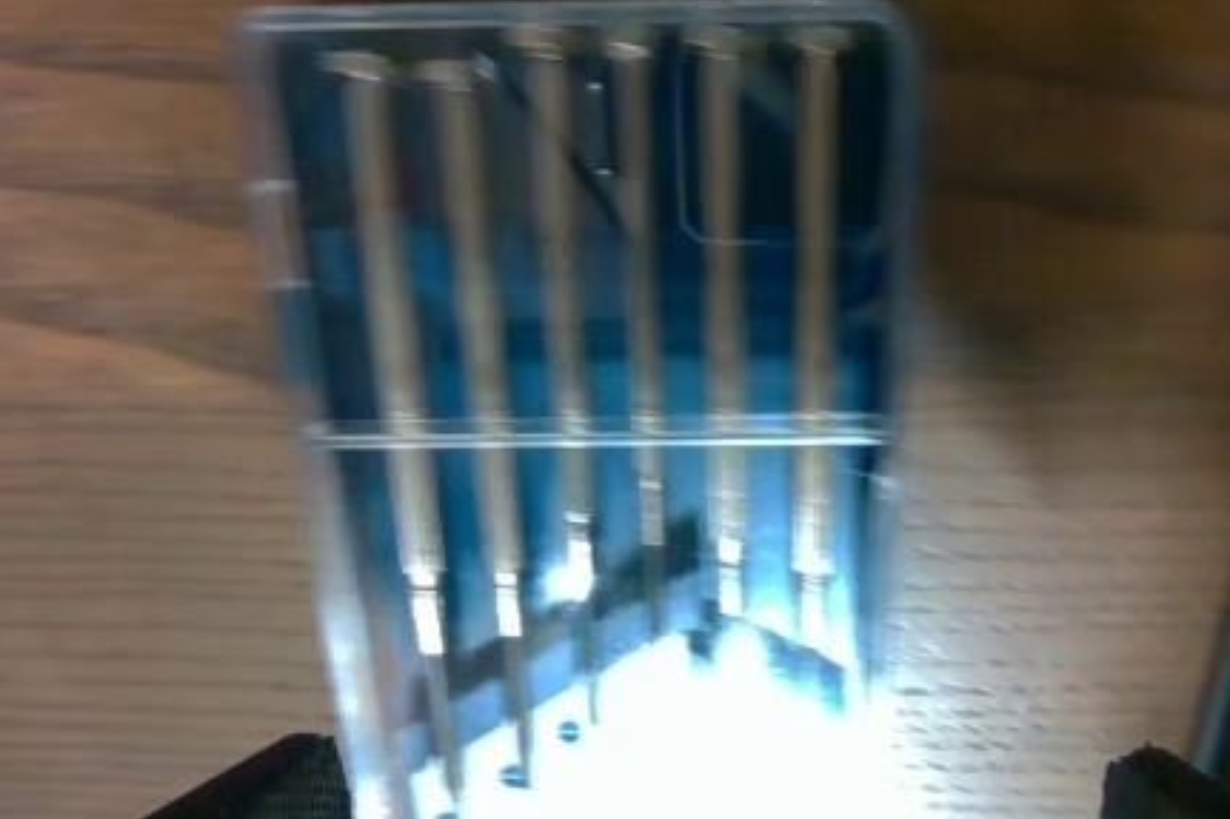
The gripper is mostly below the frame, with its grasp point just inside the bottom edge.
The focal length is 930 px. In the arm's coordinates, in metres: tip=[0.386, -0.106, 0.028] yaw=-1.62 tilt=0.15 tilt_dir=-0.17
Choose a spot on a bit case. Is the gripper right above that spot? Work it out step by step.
Bit case: at (586, 189)
Where the gripper would land: (717, 637)
Offset right in the image ≈ -0.016 m
Offset up in the image ≈ 0.058 m
Image right, in the arm's axes = (cos(yaw), sin(yaw)) = (cos(-1.62), sin(-1.62)) = (-0.049, -0.999)
Image up, in the arm's axes = (-sin(yaw), cos(yaw)) = (0.999, -0.049)
Move = offset right × image right + offset up × image up = -0.016 × (-0.049, -0.999) + 0.058 × (0.999, -0.049) = (0.059, 0.013) m
Target = tip + move = (0.386, -0.106) + (0.059, 0.013) = (0.445, -0.093) m
Length of the move = √(0.059² + 0.013²) = 0.060 m
Lined up (within 0.02 m)? 0.060 ≥ 0.02, so no
